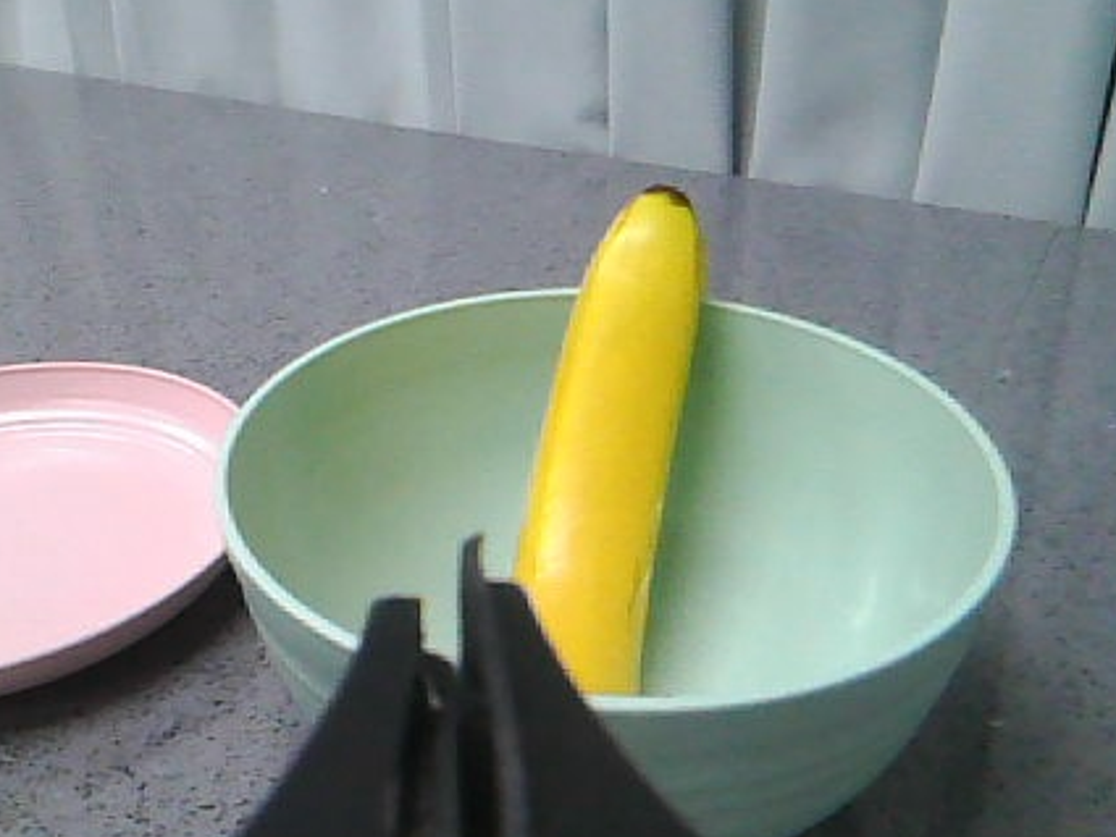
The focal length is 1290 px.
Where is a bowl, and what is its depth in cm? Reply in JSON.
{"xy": [836, 544], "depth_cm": 38.3}
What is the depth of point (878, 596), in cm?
35.9
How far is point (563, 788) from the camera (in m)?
0.081
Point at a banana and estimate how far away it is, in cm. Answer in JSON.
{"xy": [626, 360], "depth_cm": 38.2}
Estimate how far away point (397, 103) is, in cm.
93.1
